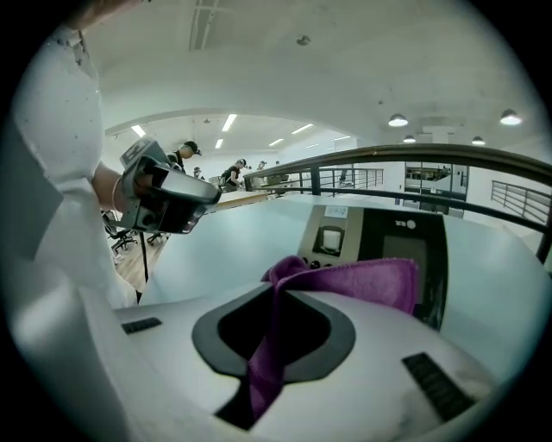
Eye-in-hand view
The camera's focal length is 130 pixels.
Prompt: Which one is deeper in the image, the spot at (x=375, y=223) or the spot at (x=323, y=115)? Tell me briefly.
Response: It's the spot at (x=323, y=115).

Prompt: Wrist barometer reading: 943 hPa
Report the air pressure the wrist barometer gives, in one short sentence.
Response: The wrist barometer reads 943 hPa.

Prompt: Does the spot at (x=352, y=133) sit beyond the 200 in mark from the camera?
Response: no

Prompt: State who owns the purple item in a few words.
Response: Can't tell from the photo.

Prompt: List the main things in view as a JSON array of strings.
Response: ["purple cloth", "pale blue tabletop", "black and beige device", "dark railing", "people", "ceiling lights"]

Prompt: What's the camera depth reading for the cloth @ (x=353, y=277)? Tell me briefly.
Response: 3.8 in or so.

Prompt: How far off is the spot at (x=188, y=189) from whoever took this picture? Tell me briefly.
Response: That's 5.9 in.

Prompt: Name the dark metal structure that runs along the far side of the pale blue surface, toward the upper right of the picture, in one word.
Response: Railing

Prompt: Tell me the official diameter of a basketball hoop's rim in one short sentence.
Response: A basketball hoop's rim is about 46 cm (18 inches) across.

